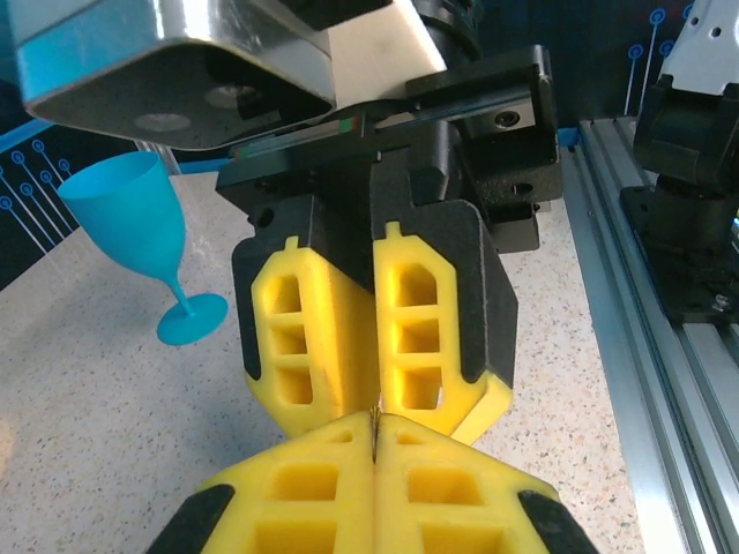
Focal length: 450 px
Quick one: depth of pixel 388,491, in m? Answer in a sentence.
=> Pixel 388,491 sits 0.064 meters from the camera.
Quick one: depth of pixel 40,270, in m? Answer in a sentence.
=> Pixel 40,270 sits 0.607 meters from the camera.
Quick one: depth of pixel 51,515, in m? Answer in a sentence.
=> Pixel 51,515 sits 0.318 meters from the camera.
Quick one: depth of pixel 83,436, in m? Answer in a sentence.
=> Pixel 83,436 sits 0.369 meters from the camera.
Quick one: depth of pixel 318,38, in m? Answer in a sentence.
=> Pixel 318,38 sits 0.078 meters from the camera.
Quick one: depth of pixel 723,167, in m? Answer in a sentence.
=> Pixel 723,167 sits 0.315 meters from the camera.
